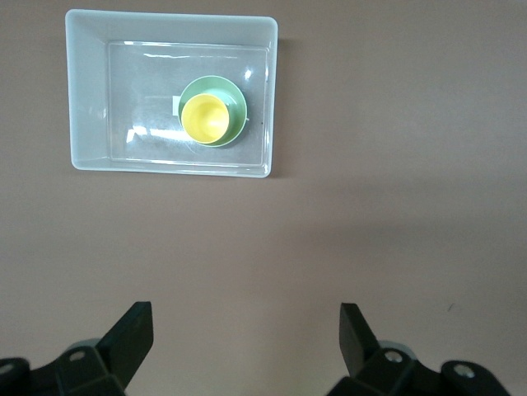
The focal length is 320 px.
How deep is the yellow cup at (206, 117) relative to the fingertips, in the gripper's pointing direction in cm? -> ~38.5 cm
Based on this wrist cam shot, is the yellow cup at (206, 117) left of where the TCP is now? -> Yes
